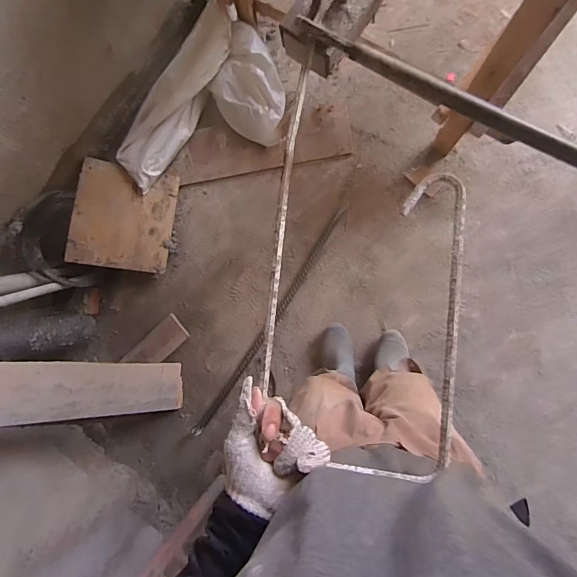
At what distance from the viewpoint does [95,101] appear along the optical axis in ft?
4.21

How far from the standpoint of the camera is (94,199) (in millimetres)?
1380

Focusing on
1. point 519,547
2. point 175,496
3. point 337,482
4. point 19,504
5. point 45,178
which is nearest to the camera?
point 519,547

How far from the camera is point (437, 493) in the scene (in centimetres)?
34.8

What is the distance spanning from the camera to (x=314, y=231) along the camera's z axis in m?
1.42

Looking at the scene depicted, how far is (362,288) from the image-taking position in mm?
1384

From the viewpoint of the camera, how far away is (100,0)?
1.07m

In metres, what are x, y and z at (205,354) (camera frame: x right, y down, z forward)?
(-0.307, 0.243, 1.446)

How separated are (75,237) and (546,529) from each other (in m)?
1.80

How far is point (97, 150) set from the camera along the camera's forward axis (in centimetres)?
141.4

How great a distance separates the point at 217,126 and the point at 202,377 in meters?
0.94

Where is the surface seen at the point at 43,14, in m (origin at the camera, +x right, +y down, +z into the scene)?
(-0.617, -0.689, 0.973)

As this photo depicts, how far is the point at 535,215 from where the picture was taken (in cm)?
126.0

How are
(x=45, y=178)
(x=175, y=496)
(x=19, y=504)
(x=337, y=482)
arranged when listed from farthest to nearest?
(x=175, y=496), (x=45, y=178), (x=19, y=504), (x=337, y=482)

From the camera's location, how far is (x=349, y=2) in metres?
0.47

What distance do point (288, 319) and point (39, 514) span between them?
894mm

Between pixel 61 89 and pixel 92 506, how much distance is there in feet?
4.09

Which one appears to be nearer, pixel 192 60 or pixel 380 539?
pixel 380 539

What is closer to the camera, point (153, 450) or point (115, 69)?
point (115, 69)

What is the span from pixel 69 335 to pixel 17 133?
668mm

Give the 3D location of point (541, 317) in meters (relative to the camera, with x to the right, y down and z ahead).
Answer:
(0.829, 0.096, 1.299)

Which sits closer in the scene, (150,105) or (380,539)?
(380,539)

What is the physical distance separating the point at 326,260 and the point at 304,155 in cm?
39.7
